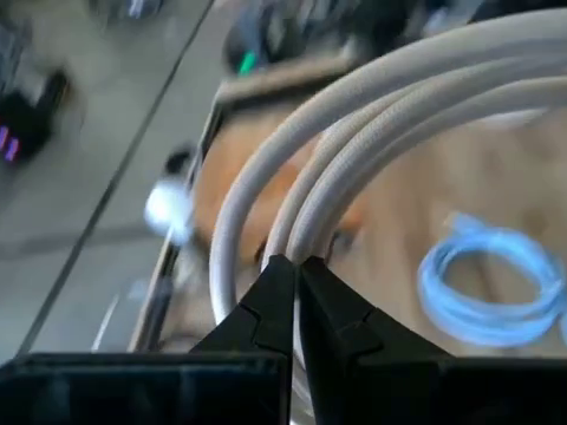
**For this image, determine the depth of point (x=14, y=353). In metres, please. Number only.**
1.73

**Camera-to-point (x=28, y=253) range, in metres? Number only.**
2.27

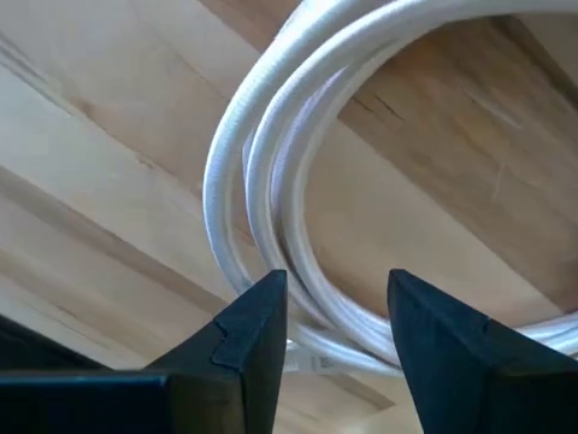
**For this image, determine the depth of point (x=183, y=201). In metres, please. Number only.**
0.14

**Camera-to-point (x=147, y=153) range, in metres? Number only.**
0.13

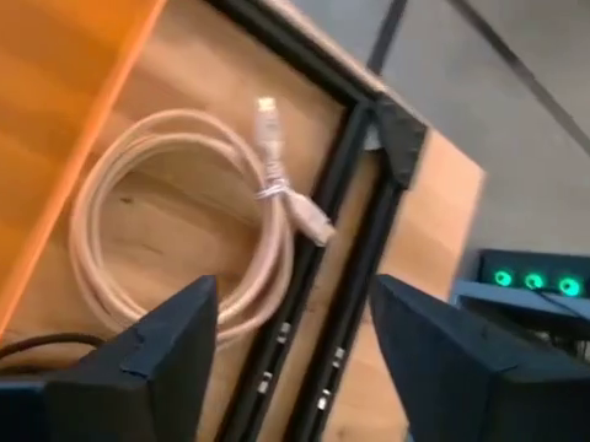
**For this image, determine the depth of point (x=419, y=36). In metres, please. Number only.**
1.61

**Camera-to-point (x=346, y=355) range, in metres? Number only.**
0.32

